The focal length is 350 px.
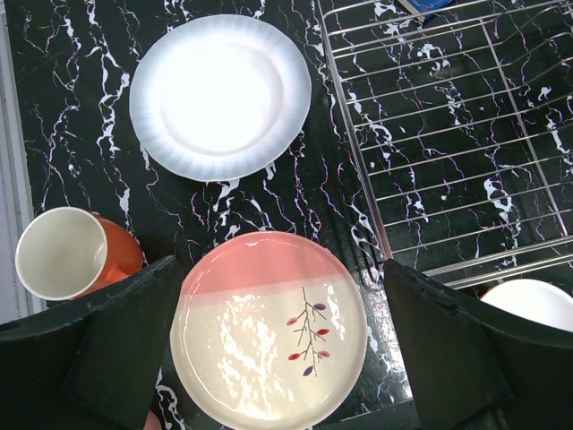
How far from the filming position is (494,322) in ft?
0.263

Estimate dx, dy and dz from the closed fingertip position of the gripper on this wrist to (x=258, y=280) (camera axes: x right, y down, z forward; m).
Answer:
(-0.031, 0.050, 0.236)

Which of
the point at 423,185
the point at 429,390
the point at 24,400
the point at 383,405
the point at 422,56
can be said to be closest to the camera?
the point at 24,400

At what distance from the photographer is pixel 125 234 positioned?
1.214ft

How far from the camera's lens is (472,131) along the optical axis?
0.420 m

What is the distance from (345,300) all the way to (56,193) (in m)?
0.366

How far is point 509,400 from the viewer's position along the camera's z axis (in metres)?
0.067

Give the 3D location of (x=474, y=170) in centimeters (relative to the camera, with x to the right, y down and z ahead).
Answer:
(22.1, -5.6, 41.0)

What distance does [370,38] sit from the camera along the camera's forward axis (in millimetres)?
448

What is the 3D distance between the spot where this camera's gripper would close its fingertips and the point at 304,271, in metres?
0.241

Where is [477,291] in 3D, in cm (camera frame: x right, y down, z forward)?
(21.0, 8.1, 38.3)

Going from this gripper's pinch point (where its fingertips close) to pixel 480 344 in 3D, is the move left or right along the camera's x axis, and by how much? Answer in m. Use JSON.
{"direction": "right", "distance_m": 0.045}

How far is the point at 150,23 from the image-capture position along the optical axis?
463 mm

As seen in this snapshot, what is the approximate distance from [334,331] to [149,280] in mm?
294

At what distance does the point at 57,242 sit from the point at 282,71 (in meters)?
0.301

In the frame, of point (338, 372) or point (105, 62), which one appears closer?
point (338, 372)

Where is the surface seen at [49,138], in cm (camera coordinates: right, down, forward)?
(-30.0, -10.1, 43.5)

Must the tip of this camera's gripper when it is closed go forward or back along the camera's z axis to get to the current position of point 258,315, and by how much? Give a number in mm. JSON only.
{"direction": "forward", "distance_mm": 230}

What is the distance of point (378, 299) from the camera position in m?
0.385

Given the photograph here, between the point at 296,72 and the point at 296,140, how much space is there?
77mm

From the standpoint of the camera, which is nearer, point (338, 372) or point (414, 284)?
point (414, 284)

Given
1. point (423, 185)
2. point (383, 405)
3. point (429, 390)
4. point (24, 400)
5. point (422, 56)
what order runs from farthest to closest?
point (422, 56) > point (423, 185) > point (383, 405) > point (429, 390) > point (24, 400)

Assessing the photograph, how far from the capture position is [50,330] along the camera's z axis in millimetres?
69

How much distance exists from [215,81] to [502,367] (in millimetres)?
429

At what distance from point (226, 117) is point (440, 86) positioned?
0.880 ft

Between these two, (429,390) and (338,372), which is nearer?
(429,390)

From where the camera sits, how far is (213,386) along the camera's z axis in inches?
14.31
